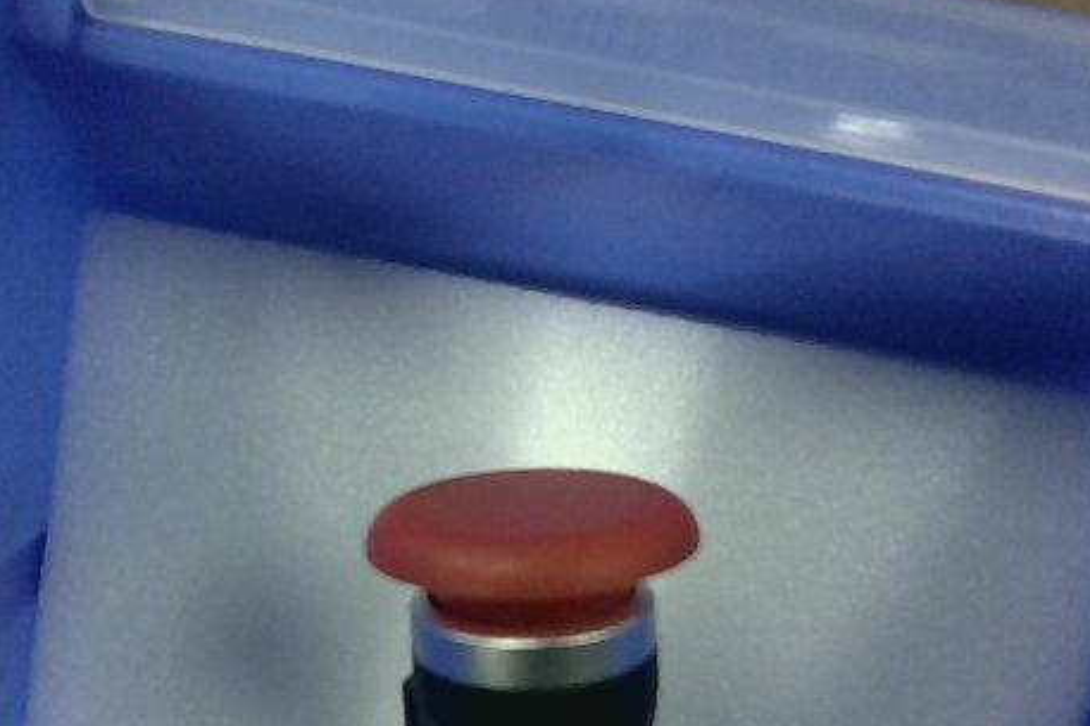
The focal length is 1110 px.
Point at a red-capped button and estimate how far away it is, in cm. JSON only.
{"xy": [529, 548], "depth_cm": 13.5}
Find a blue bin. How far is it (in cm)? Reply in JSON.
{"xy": [953, 179], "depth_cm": 13.7}
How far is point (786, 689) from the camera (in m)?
0.19
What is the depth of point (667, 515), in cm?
14.4
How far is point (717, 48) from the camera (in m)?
0.14
